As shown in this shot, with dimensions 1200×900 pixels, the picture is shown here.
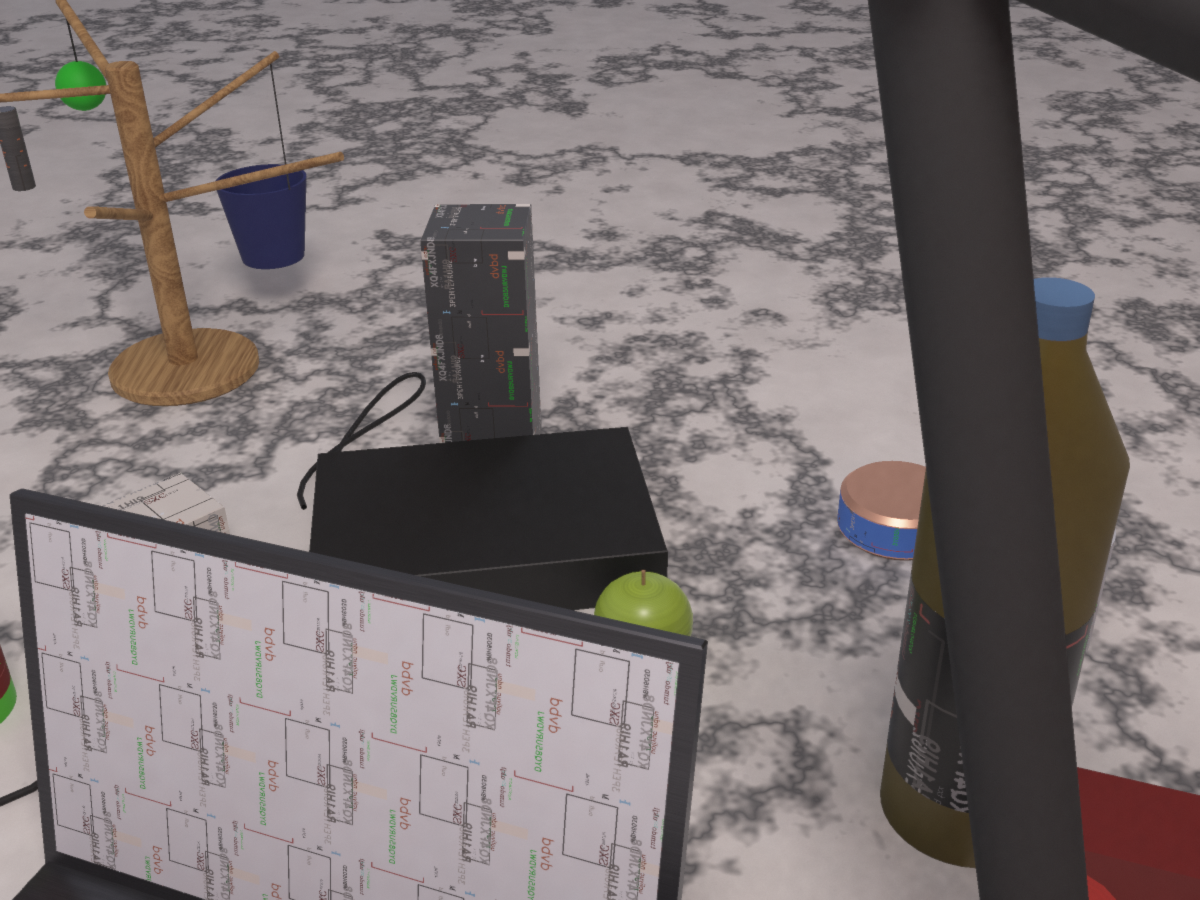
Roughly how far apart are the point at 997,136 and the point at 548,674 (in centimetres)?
27.3

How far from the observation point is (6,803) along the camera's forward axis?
0.714 meters

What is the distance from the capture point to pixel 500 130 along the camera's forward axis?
1.748 metres

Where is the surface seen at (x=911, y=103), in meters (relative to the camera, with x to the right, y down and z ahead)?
(0.094, -0.105, 0.384)

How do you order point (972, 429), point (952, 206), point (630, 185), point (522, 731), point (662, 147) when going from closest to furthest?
point (952, 206) → point (972, 429) → point (522, 731) → point (630, 185) → point (662, 147)

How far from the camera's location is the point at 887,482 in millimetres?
919

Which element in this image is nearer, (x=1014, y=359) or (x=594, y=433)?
(x=1014, y=359)

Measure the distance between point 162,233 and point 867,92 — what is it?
1.161 metres

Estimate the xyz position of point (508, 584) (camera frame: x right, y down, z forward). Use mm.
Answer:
(-60, 89, 835)

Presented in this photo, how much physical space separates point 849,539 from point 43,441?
66.2 cm

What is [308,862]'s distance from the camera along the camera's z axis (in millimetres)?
601

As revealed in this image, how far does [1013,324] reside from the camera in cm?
40.3

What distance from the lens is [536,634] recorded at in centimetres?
52.0

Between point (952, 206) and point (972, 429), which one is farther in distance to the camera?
point (972, 429)

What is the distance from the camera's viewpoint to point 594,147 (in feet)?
5.511

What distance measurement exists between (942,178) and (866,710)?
0.455m

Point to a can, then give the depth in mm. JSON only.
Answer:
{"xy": [882, 508], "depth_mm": 891}

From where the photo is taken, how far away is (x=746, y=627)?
2.747 ft
